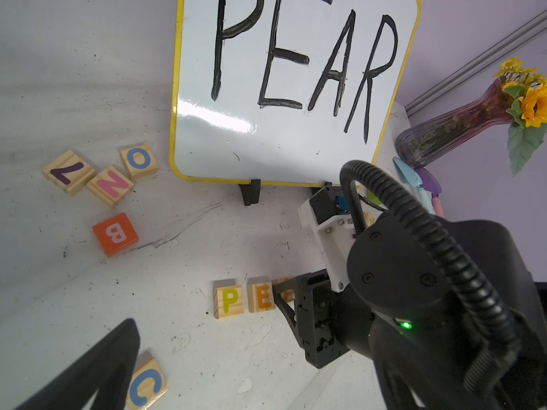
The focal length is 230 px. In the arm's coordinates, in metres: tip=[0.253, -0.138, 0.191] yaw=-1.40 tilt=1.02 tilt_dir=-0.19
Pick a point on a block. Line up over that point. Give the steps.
Block: at (70, 173)
Spot straight below the gripper: (170, 326)
Error right in the image ≈ -0.115 m
Error up in the image ≈ 0.122 m
Image right, in the arm's axes = (cos(yaw), sin(yaw)) = (cos(-1.40), sin(-1.40)) = (0.170, -0.985)
Image up, in the arm's axes = (-sin(yaw), cos(yaw)) = (0.985, 0.170)
Move = error right × image right + error up × image up = -0.115 × (0.170, -0.985) + 0.122 × (0.985, 0.170) = (0.101, 0.134) m
Target = tip + move = (0.253, -0.138) + (0.101, 0.134) = (0.354, -0.004) m
Length of the move = √(0.101² + 0.134²) = 0.168 m
Lined up before the move (within 0.02 m)? 0.168 ≥ 0.02, so no
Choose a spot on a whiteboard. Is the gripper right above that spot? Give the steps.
Whiteboard: at (245, 130)
Spot straight below the gripper: (170, 326)
Error right in the image ≈ 0.043 m
Error up in the image ≈ 0.203 m
Image right, in the arm's axes = (cos(yaw), sin(yaw)) = (cos(-1.40), sin(-1.40)) = (0.170, -0.985)
Image up, in the arm's axes = (-sin(yaw), cos(yaw)) = (0.985, 0.170)
Move = error right × image right + error up × image up = 0.043 × (0.170, -0.985) + 0.203 × (0.985, 0.170) = (0.207, -0.008) m
Target = tip + move = (0.253, -0.138) + (0.207, -0.008) = (0.460, -0.146) m
Length of the move = √(0.207² + (-0.008)²) = 0.207 m
Lined up (within 0.02 m)? 0.207 ≥ 0.02, so no
